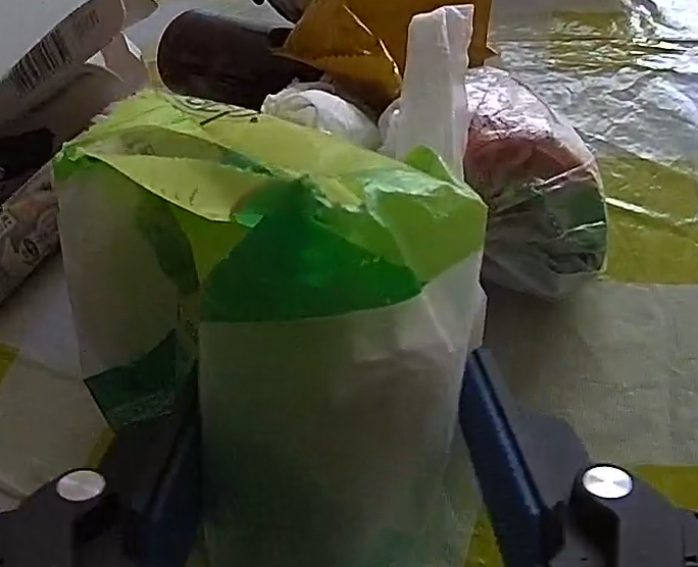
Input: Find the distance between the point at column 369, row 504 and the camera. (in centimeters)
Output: 9.1
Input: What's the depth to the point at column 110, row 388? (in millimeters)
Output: 161
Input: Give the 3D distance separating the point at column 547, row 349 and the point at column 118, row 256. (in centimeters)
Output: 11.5
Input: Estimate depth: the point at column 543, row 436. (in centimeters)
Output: 9.0
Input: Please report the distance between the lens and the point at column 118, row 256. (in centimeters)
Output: 14.8
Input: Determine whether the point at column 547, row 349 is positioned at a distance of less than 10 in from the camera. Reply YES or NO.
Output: YES.
